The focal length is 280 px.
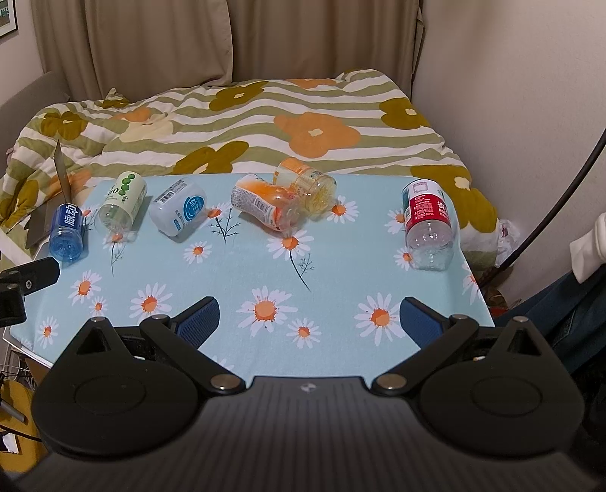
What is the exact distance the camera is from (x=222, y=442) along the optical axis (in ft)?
0.124

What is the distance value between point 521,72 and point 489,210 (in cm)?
49.0

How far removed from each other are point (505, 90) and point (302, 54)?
3.387ft

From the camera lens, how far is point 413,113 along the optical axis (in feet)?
3.157

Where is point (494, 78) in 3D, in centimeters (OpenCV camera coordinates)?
(62.7, -51.3, 68.3)

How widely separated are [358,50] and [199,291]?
1515 mm

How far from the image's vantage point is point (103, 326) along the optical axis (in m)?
0.072

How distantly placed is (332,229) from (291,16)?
130.0 centimetres

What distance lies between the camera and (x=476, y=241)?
20.20 inches

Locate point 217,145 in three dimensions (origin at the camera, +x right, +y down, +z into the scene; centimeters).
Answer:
(-28.7, -27.8, 84.6)

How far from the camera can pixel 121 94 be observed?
1.318m

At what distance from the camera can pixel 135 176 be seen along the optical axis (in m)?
0.395

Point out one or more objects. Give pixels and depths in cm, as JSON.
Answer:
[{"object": "flowered table", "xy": [341, 273], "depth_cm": 34.4}]

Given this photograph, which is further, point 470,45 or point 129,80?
point 129,80

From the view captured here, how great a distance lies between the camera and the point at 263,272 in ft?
1.128

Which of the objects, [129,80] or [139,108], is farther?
[129,80]

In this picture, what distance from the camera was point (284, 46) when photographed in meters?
1.238

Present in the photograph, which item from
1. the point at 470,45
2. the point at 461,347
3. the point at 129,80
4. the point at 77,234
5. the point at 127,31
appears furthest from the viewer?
the point at 129,80
